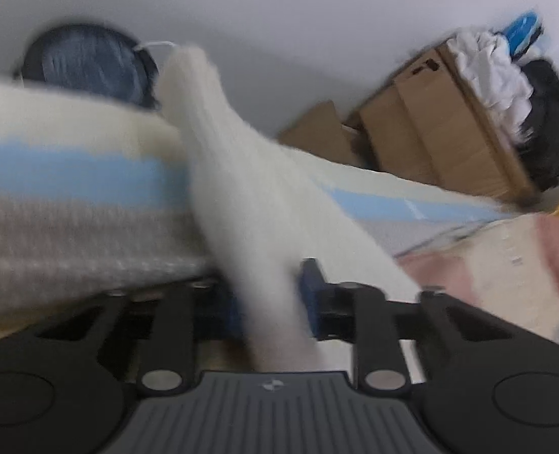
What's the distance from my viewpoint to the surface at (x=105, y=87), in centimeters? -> 50.6
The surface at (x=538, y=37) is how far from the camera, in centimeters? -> 87.3
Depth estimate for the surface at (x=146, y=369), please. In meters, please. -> 0.066
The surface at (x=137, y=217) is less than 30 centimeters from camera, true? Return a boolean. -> true
